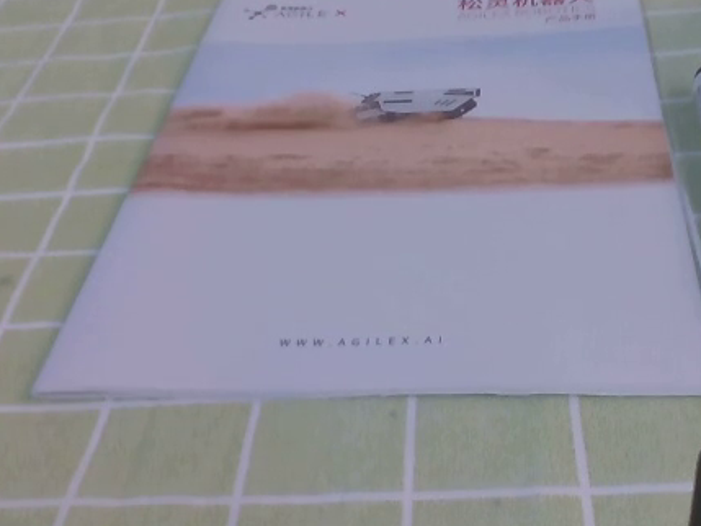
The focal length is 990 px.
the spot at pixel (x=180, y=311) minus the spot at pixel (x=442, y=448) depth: 63 millimeters
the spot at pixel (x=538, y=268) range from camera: 338 millimeters
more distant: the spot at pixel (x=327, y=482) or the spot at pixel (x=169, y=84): The spot at pixel (x=169, y=84)
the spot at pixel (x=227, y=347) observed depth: 329 millimeters
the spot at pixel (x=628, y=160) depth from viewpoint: 380 millimeters
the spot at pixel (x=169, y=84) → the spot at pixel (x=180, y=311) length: 168 millimeters
